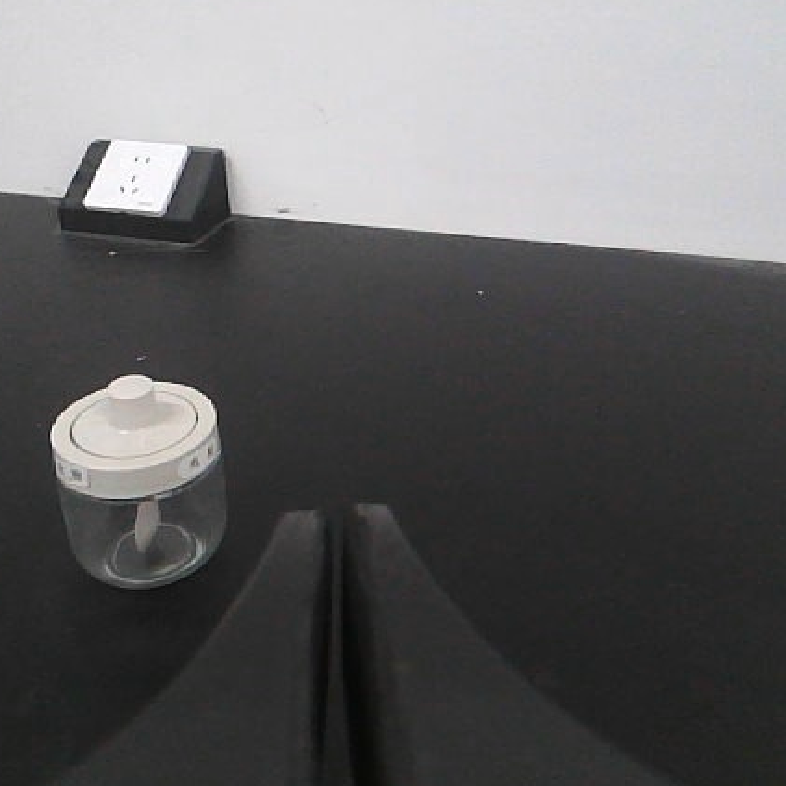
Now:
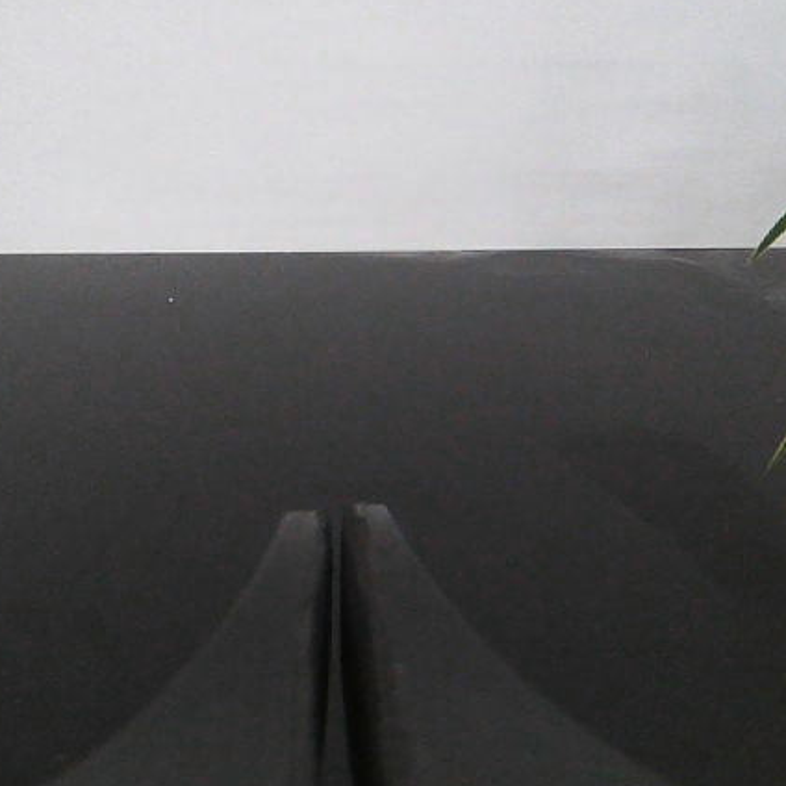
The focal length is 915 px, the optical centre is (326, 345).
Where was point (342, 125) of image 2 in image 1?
[682, 124]
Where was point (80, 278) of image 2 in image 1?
[399, 259]
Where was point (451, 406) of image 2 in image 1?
[768, 459]
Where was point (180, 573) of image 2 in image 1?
[484, 595]
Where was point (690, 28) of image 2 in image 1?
out of view
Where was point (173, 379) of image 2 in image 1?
[482, 383]
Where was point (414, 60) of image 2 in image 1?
[775, 60]
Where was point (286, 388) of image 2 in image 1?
[592, 410]
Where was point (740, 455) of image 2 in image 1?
out of view
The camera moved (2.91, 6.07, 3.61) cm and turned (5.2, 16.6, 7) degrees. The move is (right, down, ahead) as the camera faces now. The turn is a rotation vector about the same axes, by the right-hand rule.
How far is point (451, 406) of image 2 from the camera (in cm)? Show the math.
In image 1: (768, 459)
Lens distortion: small
With the camera's turn undone = (768, 459) rotated by (-5.2, -16.6, -7) degrees = (492, 495)
Shift in y = 495 − 406 = 89 px
Pixels from centre = 495 − 345 = 150 px
Depth = (focal length × move down − pixels from centre × move ahead) / shift = (915 × 6.07 − 150 × 3.61) / 89 = (5554.05 − 541.5) / 89 = 5012.55 / 89 = 56.3 cm
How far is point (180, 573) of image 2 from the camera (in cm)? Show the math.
In image 1: (484, 595)
Lens distortion: small
With the camera's turn undone = (484, 595) rotated by (-5.2, -16.6, -7) degrees = (253, 678)
Shift in y = 678 − 573 = 105 px
Pixels from centre = 678 − 345 = 333 px
Depth = (focal length × move down − pixels from centre × move ahead) / shift = (915 × 6.07 − 333 × 3.61) / 105 = (5554.05 − 1202.13) / 105 = 4351.92 / 105 = 41.4 cm
